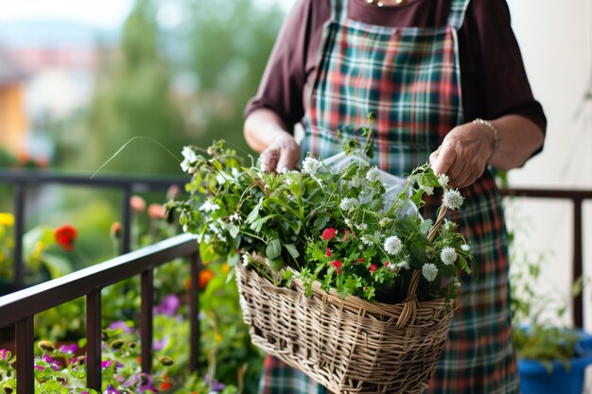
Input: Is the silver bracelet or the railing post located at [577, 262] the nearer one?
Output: When the silver bracelet and the railing post located at [577, 262] are compared by distance to the camera, the closer is the silver bracelet.
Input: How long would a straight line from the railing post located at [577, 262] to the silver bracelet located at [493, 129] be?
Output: Going straight from the railing post located at [577, 262] to the silver bracelet located at [493, 129] covers 118 cm.
